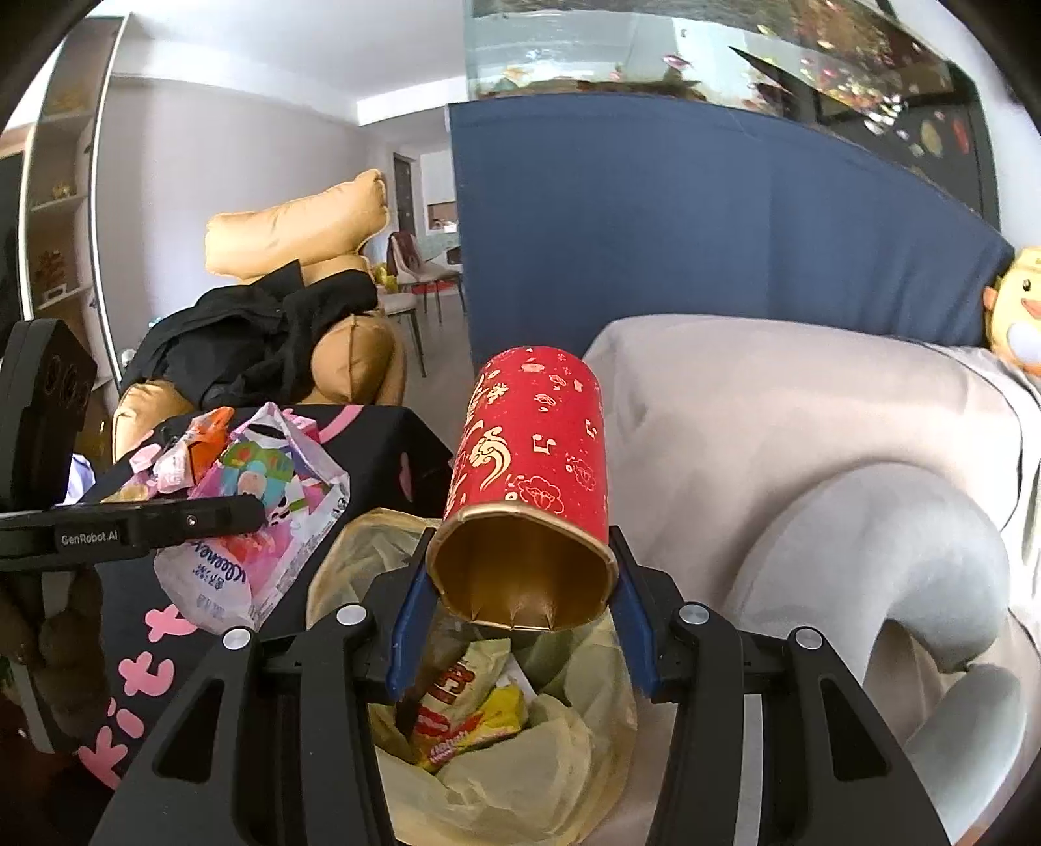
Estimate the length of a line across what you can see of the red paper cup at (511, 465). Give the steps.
Real size ≈ 9.1 cm
Endpoints: (501, 353), (528, 629)
Size in pixels = √((528 - 501)² + (629 - 353)²) = 277 px
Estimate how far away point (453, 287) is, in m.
3.852
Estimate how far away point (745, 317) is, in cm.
40.9
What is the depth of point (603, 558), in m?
0.091
